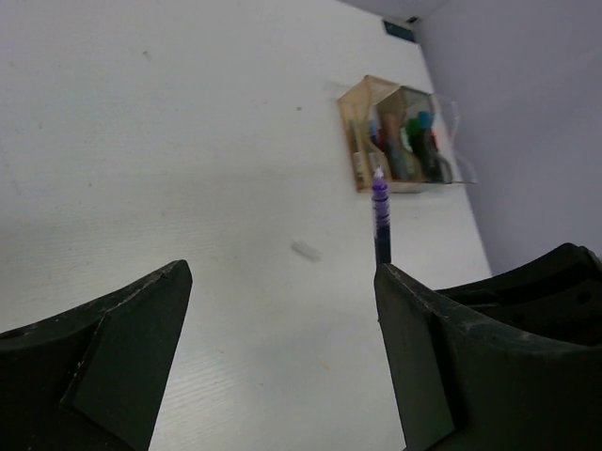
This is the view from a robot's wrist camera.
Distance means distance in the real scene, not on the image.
Operator: What's the straight distance from the spot at (123, 307) over to the spot at (208, 325)?
Robot: Best guess: 11.3 inches.
Operator: Okay, the spot at (422, 266) versus the spot at (190, 320): which one's closer to the camera?
Robot: That would be the spot at (190, 320).
Operator: Please estimate how far the spot at (323, 366) lies from the spot at (223, 430).
Robot: roughly 5.4 inches
Operator: Which one is less deep in the scene, the spot at (223, 430) or the spot at (123, 307)?
Robot: The spot at (123, 307), by the look of it.
Operator: How far away does the spot at (140, 111) sit from the point where this was shot?
Robot: It's 15.0 inches away.
Operator: More than 22 inches between the camera and the spot at (323, 366)? Write 1 for yes and 0 for no.
Robot: 0
Operator: Looking at this photo, what's the depth of the spot at (208, 325)?
Robot: Maybe 14.5 inches.
